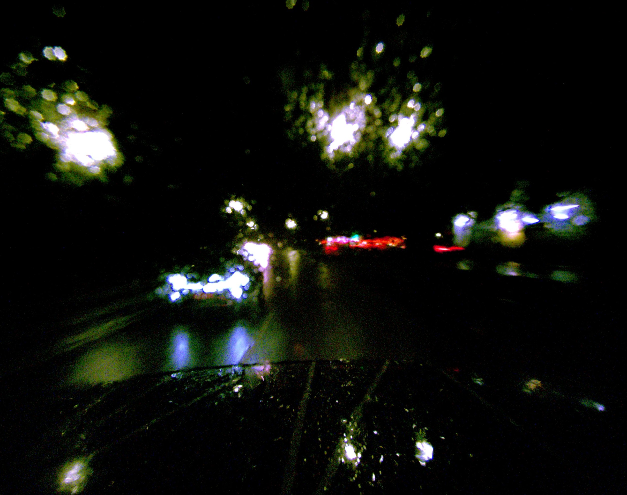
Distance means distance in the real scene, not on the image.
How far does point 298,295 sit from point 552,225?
3420 cm

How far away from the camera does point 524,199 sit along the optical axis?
14.7 m

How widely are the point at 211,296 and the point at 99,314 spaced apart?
13.1 feet

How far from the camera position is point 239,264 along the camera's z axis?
24.1ft

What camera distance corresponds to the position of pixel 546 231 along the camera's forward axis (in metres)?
26.6

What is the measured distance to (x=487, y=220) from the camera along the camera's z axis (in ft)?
111

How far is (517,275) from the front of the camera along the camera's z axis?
10199mm

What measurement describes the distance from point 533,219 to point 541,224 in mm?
1063

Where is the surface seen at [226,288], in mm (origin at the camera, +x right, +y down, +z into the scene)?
(-2226, 976, 5520)

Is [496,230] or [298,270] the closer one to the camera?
[298,270]

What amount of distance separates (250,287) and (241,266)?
1.32m

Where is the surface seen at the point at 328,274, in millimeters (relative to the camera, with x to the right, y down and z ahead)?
(790, 1428, 12926)

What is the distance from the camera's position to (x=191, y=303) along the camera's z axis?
16.9 ft

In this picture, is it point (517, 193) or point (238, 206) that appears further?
point (238, 206)

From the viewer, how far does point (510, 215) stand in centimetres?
2990

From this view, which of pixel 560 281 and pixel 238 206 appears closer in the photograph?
pixel 560 281

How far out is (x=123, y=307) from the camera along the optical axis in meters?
7.08

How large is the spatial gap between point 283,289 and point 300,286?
886 millimetres

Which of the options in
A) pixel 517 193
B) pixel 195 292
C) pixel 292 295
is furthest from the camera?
pixel 517 193

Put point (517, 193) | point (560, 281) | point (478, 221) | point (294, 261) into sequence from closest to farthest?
point (560, 281) → point (517, 193) → point (294, 261) → point (478, 221)

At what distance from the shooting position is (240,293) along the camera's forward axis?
18.0 feet

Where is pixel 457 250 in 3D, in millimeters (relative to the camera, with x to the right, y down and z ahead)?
(10863, 18, 16761)

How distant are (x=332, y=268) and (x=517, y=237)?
29.8m
